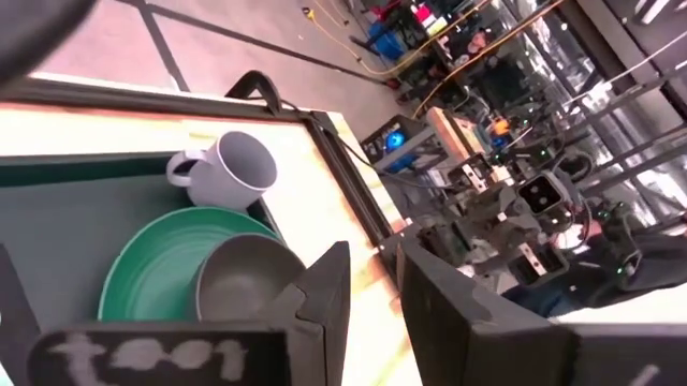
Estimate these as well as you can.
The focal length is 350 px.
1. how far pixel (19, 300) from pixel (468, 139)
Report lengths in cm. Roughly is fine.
Approx. 270cm.
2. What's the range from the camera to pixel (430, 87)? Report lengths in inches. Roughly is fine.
Approx. 201in.
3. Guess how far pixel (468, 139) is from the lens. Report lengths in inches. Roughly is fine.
Approx. 104in.
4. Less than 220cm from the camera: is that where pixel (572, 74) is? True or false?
False.
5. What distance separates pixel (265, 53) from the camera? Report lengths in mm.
Approx. 3178mm.
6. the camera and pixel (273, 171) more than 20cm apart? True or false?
True.
